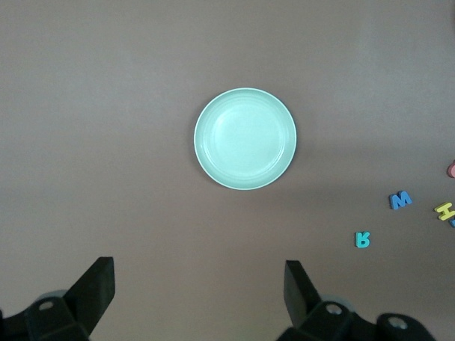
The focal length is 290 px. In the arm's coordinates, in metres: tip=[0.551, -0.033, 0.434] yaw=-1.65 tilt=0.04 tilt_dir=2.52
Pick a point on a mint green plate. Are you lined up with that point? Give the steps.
Mint green plate: at (244, 134)
Going straight down, the gripper lands at: (217, 168)
Offset right in the image ≈ 0.055 m
Offset up in the image ≈ 0.068 m
Image right, in the arm's axes = (cos(yaw), sin(yaw)) = (cos(-1.65), sin(-1.65)) = (-0.079, -0.997)
Image up, in the arm's axes = (-sin(yaw), cos(yaw)) = (0.997, -0.079)
Move = offset right · image right + offset up · image up = 0.055 · (-0.079, -0.997) + 0.068 · (0.997, -0.079) = (0.063, -0.060) m
New position = tip + move = (0.551, -0.033) + (0.063, -0.060) = (0.614, -0.093) m
Distance to move = √(0.063² + (-0.060)²) = 0.087 m
Lined up (within 0.02 m)? 0.087 ≥ 0.02, so no
